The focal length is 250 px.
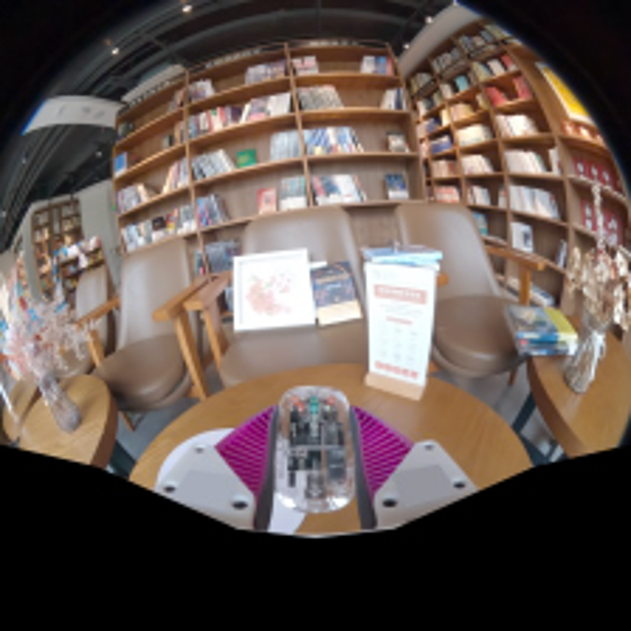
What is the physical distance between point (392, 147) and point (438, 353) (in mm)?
1655

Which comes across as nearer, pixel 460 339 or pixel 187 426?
pixel 187 426

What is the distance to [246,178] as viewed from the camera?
1.805m

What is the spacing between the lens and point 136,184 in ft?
4.927

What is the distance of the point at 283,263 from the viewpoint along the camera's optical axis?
934 millimetres

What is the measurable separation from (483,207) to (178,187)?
3.070 meters

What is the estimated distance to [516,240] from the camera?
1682 mm

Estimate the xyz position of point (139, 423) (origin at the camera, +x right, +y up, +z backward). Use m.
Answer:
(-0.970, -0.603, -0.984)

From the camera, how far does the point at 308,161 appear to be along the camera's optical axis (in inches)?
63.00

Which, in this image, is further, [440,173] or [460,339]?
[440,173]

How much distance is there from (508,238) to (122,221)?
372.1 centimetres

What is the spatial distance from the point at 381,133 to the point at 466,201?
1.511 m

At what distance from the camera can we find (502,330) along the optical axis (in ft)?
2.162

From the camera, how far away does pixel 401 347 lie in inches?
14.82

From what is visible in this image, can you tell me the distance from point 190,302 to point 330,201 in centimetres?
135.3

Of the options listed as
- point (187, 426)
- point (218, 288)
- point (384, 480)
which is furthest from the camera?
point (218, 288)

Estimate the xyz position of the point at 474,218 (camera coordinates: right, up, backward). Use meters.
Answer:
(1.944, 1.175, -2.378)

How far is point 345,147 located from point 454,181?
85.29 inches

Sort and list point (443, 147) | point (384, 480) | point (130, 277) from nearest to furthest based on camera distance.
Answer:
point (384, 480) → point (130, 277) → point (443, 147)

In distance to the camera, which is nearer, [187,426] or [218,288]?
[187,426]

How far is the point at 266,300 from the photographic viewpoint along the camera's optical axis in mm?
915

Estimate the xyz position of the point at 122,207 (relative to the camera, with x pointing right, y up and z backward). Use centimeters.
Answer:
(-176.6, 98.2, -153.9)

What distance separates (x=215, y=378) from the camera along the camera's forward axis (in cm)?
127.2
